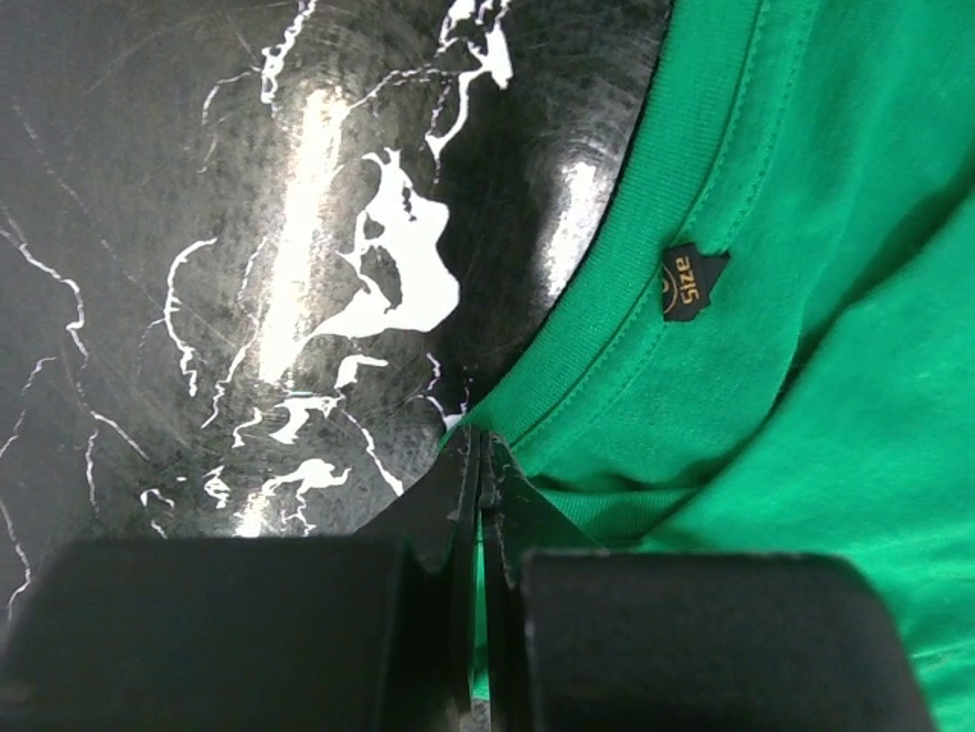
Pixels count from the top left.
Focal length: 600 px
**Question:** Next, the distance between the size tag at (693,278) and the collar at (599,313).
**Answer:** 2.1 cm

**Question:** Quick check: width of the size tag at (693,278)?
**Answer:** 1.1 cm

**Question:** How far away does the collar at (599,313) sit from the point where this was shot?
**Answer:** 13.4 cm

